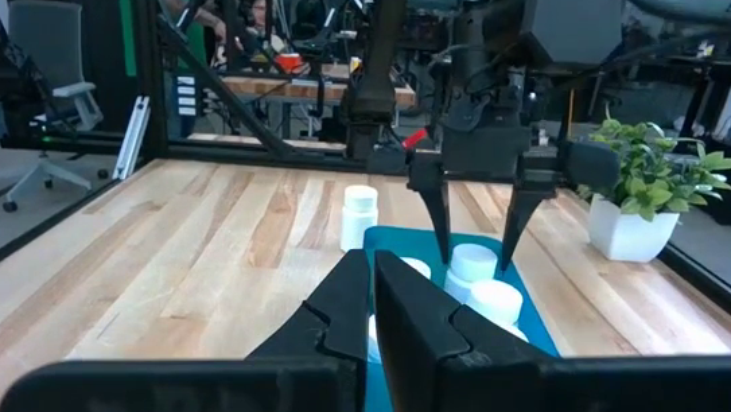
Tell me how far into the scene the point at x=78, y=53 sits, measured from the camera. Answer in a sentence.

The photo places the point at x=78, y=53 at a depth of 232.8 centimeters.

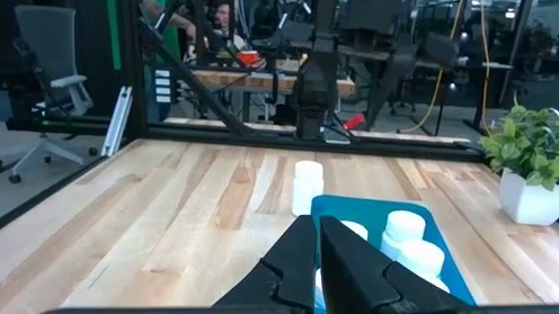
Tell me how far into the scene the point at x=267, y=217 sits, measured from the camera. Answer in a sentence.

The photo places the point at x=267, y=217 at a depth of 48.9 centimeters.

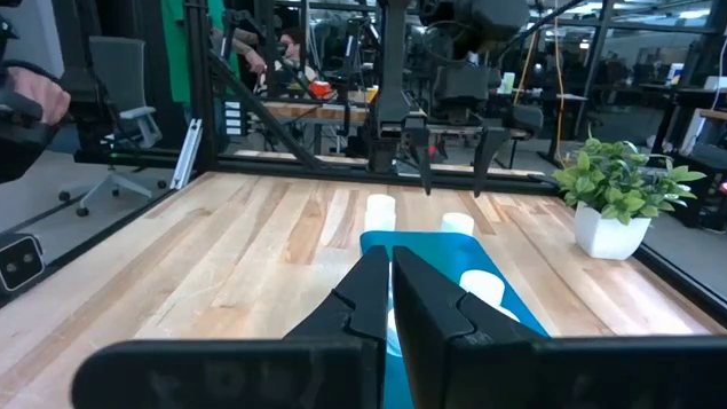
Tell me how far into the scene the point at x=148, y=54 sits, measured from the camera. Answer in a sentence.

The photo places the point at x=148, y=54 at a depth of 265.5 centimeters.

